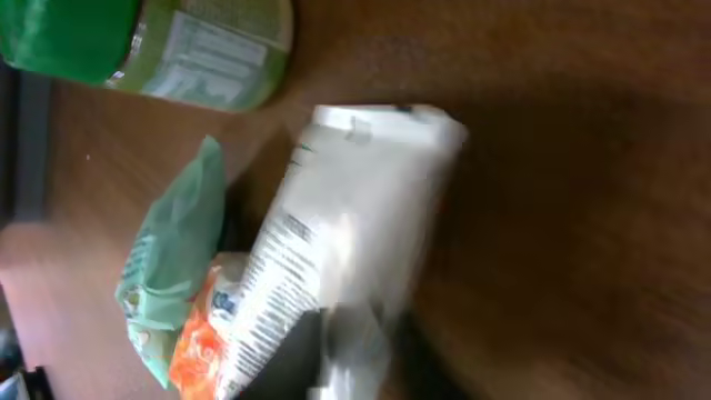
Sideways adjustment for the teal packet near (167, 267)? left 72 mm
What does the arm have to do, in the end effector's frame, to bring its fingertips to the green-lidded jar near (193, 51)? left 54 mm, up 66 mm, forward 60 mm
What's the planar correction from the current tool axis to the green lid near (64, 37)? left 81 mm, up 71 mm
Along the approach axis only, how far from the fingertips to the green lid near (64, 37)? 38 mm
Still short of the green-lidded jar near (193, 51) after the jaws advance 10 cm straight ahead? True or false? false
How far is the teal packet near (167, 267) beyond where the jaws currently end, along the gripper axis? 43 mm
